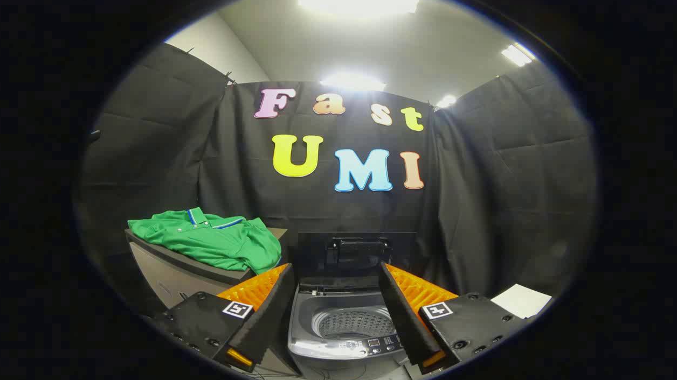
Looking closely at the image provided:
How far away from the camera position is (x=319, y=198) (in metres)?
1.049

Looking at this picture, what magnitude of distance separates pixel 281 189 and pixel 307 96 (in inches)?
32.71

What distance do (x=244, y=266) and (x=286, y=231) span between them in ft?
0.882

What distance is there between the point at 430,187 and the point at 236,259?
1.283 meters

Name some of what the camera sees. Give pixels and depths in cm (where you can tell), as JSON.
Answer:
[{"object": "grey cabinet", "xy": [175, 265]}, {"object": "green polo shirt", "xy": [213, 240], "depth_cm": 26.2}, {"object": "grey top-loading washing machine", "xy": [342, 340]}, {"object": "perforated drum", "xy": [353, 322], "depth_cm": 43.8}]

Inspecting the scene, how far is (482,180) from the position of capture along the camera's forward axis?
840 mm

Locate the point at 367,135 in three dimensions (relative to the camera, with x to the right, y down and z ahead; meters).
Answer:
(0.200, -0.442, 1.175)

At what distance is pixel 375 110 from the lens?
124.5 centimetres

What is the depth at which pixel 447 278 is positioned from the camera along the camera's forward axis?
34.20 inches

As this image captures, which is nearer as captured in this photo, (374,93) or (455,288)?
(455,288)

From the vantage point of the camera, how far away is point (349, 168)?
110.1 centimetres

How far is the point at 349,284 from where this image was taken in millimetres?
480

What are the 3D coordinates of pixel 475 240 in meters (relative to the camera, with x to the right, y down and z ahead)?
(0.827, 0.338, 0.789)

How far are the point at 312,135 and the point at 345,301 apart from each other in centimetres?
107.2

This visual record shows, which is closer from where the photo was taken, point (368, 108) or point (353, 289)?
point (353, 289)

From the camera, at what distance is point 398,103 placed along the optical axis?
1.306m

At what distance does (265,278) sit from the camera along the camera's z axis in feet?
0.364

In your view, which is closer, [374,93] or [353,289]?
[353,289]
